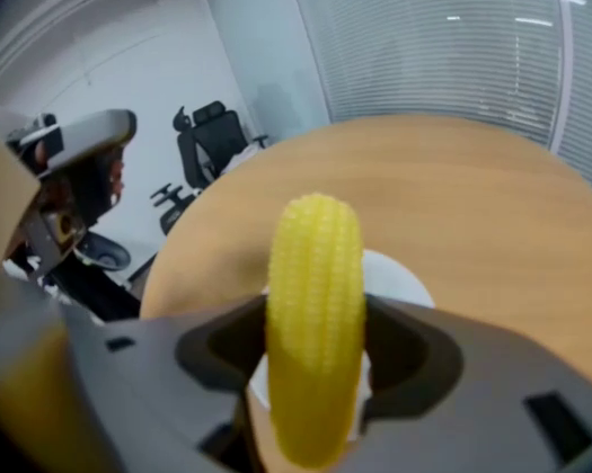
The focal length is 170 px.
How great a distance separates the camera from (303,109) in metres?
0.960

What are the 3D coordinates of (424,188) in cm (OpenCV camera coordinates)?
(18.4, -6.5, 19.6)

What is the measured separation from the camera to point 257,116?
1468mm

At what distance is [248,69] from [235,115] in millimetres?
507

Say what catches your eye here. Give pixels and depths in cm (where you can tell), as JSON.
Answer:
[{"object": "small white plate", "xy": [401, 282], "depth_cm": 12.5}, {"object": "yellow corn cob", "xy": [315, 324]}]

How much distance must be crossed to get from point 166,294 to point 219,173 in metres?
1.638

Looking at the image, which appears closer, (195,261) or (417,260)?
(417,260)

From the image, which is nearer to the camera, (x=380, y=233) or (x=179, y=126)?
(x=380, y=233)

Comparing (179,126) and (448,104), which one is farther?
(179,126)

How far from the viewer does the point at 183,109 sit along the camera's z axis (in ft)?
3.362

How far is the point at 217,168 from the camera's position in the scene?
1602 mm

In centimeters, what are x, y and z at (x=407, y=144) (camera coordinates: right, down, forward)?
(25.7, -20.9, 30.6)

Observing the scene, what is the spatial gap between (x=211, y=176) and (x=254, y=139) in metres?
0.564

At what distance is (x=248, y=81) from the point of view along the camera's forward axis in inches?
45.31

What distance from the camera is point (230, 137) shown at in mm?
1536

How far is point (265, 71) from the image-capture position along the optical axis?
3.024ft

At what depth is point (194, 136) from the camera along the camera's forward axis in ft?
3.635

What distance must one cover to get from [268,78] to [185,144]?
894 millimetres
